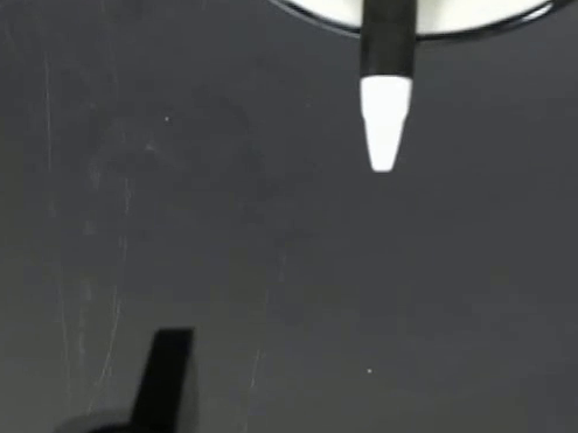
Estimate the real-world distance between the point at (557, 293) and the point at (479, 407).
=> The Euclidean distance from the point at (557, 293) to the point at (479, 407) measures 10.8 centimeters.
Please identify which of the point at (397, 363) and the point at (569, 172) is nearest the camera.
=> Of the point at (397, 363) and the point at (569, 172), the lower depth value goes to the point at (569, 172).
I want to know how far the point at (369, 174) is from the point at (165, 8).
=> The point at (369, 174) and the point at (165, 8) sit about 10.3 centimeters from each other.
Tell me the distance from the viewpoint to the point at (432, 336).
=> The distance between the lens and the point at (432, 336) is 42.1 centimeters.
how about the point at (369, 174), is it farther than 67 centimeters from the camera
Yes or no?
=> no
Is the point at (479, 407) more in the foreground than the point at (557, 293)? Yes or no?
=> no
